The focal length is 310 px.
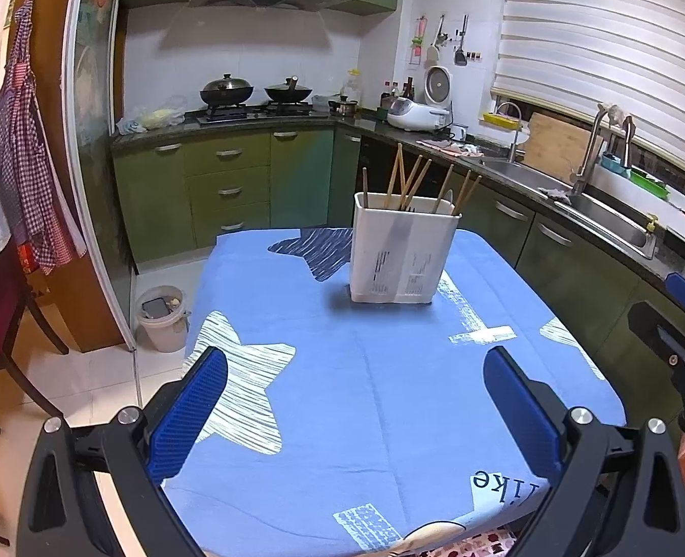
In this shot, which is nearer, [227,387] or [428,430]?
[428,430]

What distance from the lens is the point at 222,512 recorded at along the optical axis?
0.21m

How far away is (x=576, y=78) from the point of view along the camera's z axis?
3.053ft

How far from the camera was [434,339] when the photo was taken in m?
0.43

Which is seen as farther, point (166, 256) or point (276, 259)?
point (166, 256)

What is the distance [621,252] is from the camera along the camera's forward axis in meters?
0.59

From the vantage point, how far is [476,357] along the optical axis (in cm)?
40.3

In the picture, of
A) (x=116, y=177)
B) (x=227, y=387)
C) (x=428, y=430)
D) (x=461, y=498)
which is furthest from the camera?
(x=116, y=177)

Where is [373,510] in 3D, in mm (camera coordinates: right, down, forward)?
(27, 219, 234)

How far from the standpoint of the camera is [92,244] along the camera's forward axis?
84.6 centimetres

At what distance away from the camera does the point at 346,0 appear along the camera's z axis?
1330 mm

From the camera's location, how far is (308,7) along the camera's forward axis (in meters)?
1.51

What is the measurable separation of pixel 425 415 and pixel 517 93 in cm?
168.3

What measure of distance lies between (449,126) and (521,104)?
0.45m

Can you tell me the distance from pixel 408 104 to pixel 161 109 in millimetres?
1401

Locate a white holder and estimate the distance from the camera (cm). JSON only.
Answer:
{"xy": [398, 256], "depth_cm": 43.2}

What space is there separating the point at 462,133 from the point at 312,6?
4.378ft

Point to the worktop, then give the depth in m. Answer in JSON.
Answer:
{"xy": [383, 388], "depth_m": 0.357}

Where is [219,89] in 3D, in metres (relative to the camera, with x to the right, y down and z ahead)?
(-0.683, -1.013, 1.375)
